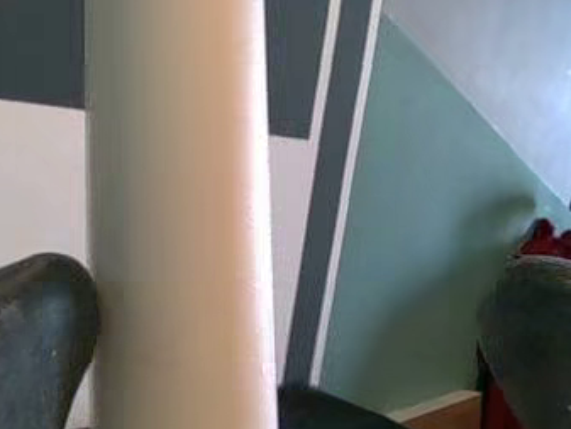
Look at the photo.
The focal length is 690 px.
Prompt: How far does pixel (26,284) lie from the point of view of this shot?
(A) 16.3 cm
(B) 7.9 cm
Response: B

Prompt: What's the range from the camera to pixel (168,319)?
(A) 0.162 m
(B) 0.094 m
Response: B

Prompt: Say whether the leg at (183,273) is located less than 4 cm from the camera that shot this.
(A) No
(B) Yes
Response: A

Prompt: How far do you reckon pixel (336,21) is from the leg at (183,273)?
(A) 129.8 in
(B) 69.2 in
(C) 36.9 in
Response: C

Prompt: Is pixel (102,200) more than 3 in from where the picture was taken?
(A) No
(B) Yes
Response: B

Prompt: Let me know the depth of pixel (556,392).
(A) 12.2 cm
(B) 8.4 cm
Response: B

